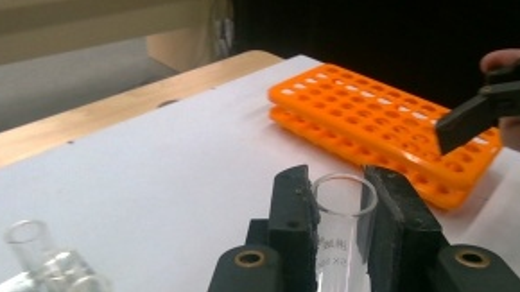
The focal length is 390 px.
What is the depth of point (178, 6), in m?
1.62
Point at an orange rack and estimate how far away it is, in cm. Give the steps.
Pixel: (359, 117)
Edge pixels: (275, 85), (481, 174)
Span in the image = √((481 − 275)² + (174 − 85)²) = 224 px
Real span ≈ 23.9 cm
Distance from the camera = focal length × real span / span in the image = 390 × 23.9 / 224 = 41.6 cm
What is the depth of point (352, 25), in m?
1.21
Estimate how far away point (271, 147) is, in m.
0.43
